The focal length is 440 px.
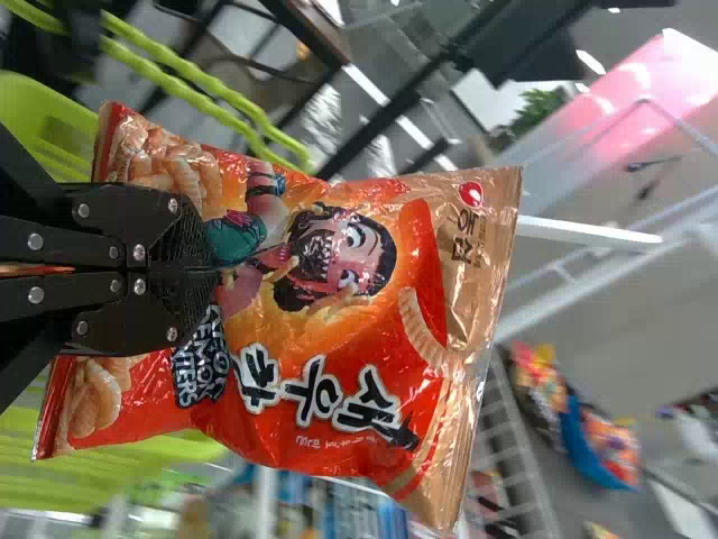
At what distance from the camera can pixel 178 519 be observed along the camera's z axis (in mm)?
519

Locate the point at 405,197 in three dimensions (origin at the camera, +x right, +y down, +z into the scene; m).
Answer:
(0.019, -0.032, 0.204)

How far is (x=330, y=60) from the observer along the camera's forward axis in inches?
45.27

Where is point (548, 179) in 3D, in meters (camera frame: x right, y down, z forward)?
(0.799, -0.382, 1.914)

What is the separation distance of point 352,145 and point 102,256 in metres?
2.12

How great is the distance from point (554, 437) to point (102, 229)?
1399mm

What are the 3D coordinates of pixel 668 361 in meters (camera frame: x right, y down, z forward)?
(1.094, 0.340, 1.576)

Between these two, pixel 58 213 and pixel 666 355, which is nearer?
pixel 58 213

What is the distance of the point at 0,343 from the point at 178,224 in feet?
0.20

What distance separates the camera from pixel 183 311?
0.480ft

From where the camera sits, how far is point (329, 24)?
1.17 meters

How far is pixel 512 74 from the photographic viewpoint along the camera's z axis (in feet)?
5.48

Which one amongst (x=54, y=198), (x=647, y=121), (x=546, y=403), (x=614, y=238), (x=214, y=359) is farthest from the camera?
(x=647, y=121)

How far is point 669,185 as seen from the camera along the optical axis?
1502 mm

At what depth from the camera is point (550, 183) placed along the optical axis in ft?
6.26

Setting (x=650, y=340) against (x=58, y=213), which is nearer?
(x=58, y=213)

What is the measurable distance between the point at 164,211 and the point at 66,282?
4.2 centimetres

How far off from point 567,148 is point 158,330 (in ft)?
6.59

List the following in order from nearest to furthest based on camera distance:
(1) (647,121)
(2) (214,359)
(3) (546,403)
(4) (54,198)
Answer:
(4) (54,198) → (2) (214,359) → (3) (546,403) → (1) (647,121)

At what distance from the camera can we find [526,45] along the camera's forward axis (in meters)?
1.60

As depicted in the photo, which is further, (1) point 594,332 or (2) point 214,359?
(1) point 594,332

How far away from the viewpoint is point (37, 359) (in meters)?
0.10
